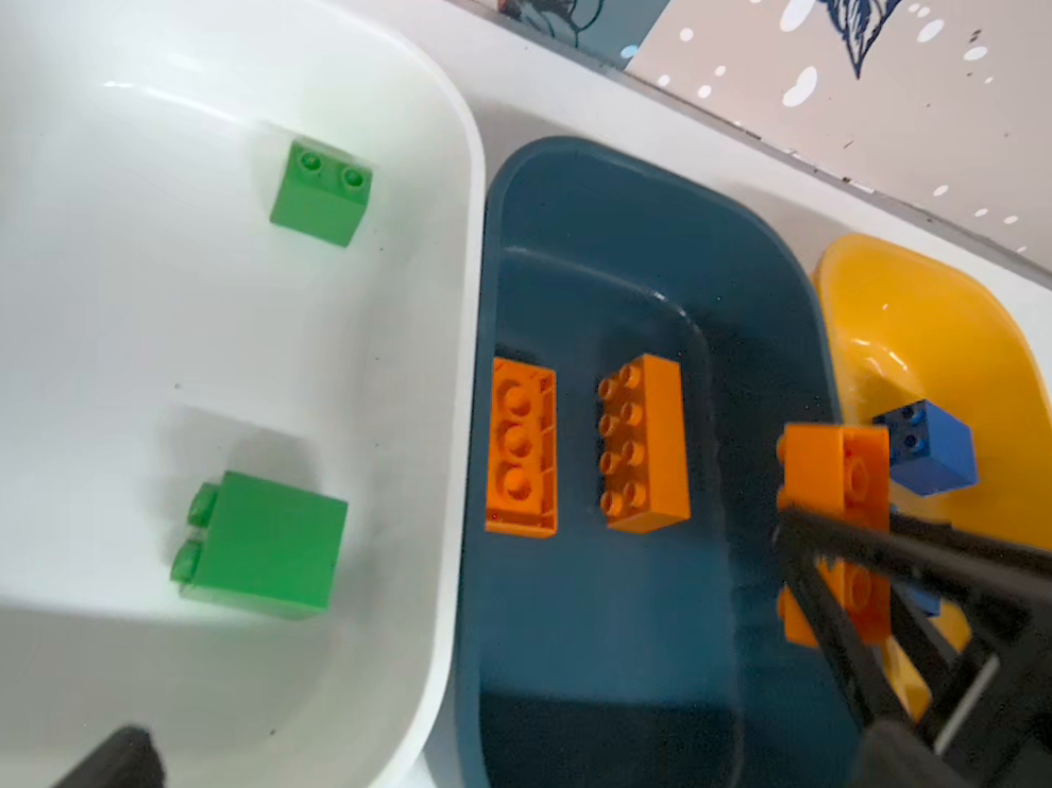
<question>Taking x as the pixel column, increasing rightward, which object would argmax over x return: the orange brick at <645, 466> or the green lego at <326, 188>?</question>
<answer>the orange brick</answer>
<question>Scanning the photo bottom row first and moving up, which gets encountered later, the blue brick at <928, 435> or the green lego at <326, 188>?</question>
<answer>the green lego</answer>
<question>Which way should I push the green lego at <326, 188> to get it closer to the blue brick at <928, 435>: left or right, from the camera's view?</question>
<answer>right</answer>
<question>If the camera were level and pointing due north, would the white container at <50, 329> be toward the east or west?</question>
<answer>west</answer>
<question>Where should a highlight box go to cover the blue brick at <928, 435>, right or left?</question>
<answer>right</answer>
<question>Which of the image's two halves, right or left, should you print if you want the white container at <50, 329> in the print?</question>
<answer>left</answer>
